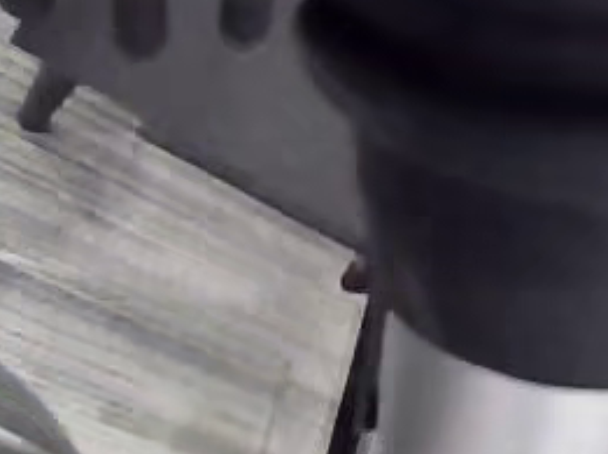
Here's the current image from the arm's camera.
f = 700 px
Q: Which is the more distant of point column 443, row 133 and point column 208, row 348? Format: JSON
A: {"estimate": "point column 208, row 348"}
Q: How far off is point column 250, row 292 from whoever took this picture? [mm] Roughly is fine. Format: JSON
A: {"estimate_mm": 758}
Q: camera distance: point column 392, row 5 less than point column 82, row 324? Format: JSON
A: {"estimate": true}
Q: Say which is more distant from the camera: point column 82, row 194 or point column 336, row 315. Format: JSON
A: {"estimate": "point column 336, row 315"}
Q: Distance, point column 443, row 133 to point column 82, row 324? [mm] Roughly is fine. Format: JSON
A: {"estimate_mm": 651}
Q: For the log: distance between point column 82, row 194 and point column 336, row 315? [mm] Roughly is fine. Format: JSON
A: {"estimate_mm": 314}
